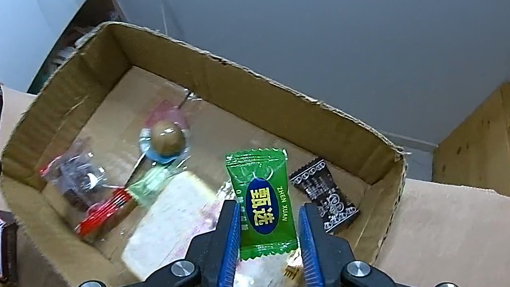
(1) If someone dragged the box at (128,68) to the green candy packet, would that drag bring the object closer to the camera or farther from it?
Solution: closer
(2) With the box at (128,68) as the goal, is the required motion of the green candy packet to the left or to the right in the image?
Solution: left
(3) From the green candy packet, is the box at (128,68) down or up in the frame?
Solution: up
